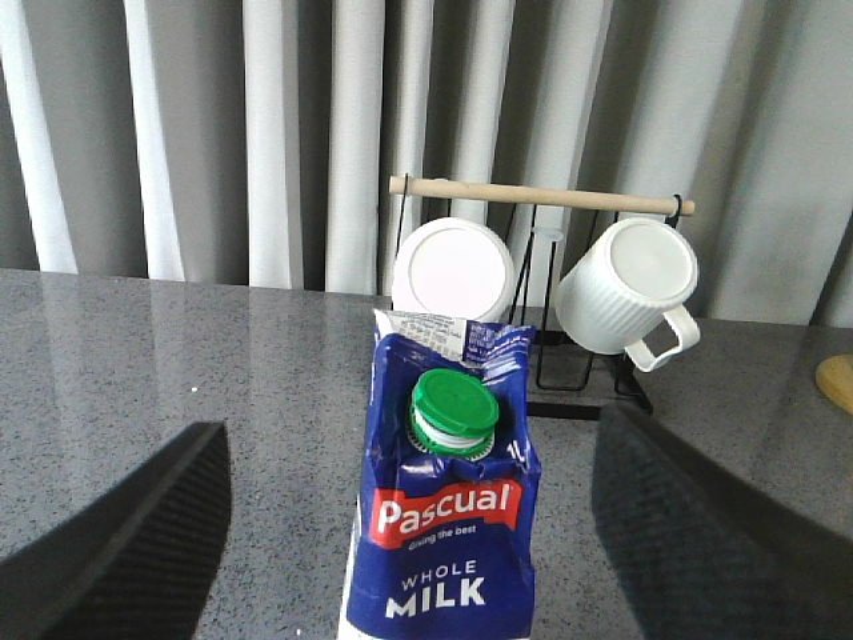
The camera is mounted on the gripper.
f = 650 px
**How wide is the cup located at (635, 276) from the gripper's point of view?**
I'd estimate 9.8 cm.

